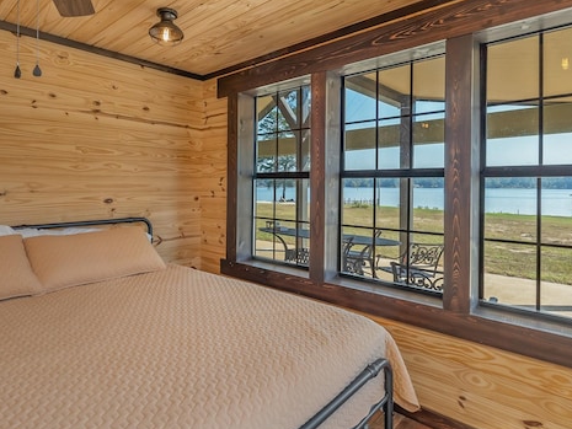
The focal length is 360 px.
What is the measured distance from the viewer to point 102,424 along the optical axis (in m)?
0.86

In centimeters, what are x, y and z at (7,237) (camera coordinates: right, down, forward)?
(-152, 13, 183)

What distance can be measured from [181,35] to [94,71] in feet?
3.21

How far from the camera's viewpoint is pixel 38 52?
89.0 inches

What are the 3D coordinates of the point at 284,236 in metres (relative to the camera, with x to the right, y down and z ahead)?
(-0.02, 0.18, 3.08)

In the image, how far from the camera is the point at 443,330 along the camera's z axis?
209 centimetres

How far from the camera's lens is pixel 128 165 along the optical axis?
2.81m

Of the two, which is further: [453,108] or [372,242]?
[372,242]

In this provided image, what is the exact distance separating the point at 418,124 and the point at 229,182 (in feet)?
5.07

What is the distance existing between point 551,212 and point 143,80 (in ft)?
9.48

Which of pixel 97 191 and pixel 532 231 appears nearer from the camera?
pixel 532 231

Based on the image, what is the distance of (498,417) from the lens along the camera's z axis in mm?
1957

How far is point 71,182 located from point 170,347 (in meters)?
1.81

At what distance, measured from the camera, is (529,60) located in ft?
6.49

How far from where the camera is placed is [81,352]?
1.21 meters

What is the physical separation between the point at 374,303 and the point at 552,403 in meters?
0.88

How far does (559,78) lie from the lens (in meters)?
1.91

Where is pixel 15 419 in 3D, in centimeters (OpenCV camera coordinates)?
(-67, 51, 85)

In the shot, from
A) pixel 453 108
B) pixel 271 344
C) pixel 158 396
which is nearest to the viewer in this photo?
pixel 158 396

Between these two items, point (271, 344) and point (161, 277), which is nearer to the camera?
point (271, 344)

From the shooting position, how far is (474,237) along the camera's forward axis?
207 cm

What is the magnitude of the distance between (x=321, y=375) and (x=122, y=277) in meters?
1.44

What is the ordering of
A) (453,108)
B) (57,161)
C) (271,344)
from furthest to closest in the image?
(57,161), (453,108), (271,344)
